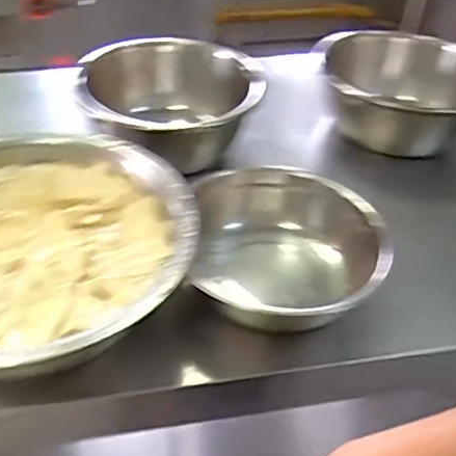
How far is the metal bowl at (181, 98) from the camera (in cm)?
100.7
